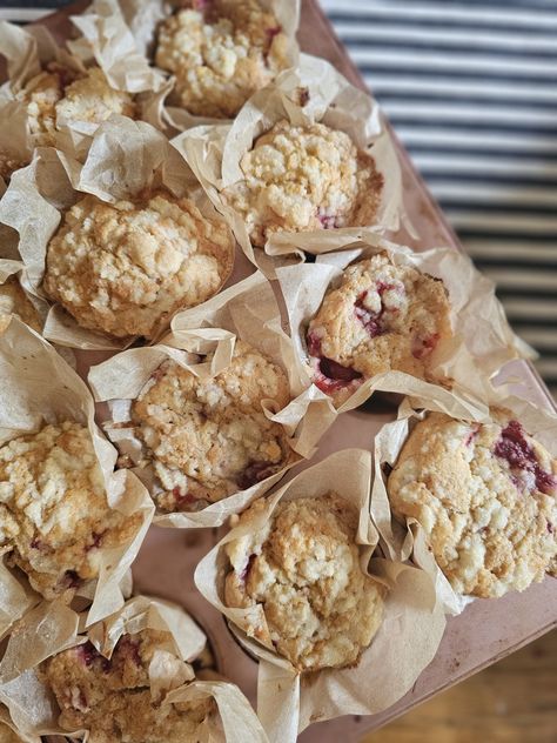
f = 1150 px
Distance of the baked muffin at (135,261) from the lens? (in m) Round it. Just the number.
0.46
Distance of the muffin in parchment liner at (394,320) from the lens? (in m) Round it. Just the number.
0.48
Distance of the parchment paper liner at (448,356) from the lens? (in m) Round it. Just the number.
0.47
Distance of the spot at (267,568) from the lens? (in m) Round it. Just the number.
0.46
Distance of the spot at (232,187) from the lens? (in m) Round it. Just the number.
0.48
